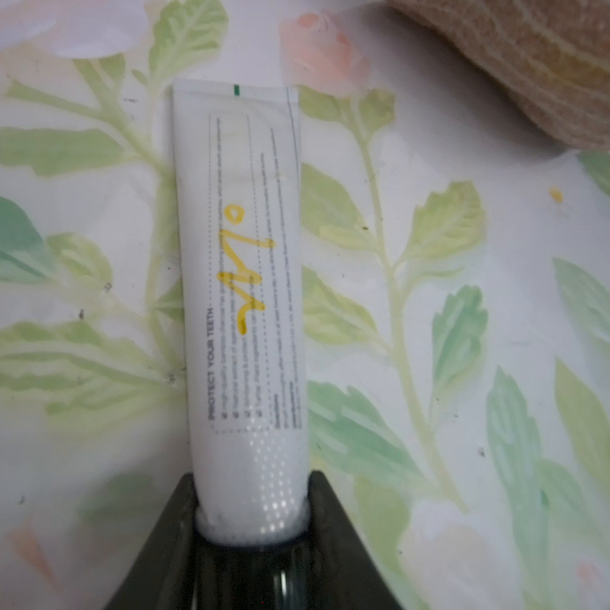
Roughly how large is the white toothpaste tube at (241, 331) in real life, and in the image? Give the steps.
Real span ≈ 14.3 cm
Edge pixels: (235, 85), (248, 546)
Span in the image = √((248 − 235)² + (546 − 85)²) = 461 px
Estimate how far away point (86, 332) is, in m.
0.10
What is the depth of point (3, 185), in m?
0.11
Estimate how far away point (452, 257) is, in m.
0.14
